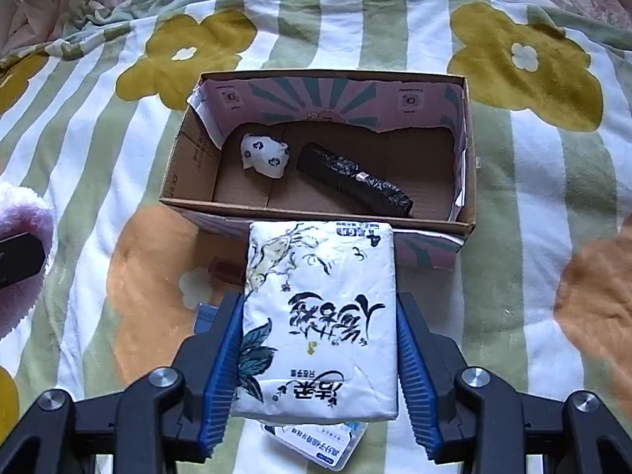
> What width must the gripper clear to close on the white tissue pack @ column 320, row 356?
4.4 centimetres.
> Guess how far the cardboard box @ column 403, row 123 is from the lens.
47.2 centimetres.
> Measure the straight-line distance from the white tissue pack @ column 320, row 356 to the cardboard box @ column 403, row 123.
41.2 centimetres.
